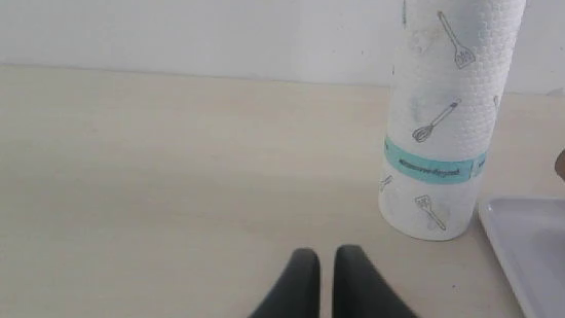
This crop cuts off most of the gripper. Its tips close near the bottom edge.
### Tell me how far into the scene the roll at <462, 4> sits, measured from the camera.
31.4 centimetres

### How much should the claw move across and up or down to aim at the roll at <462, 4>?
8.2 centimetres to the right, 5.8 centimetres up

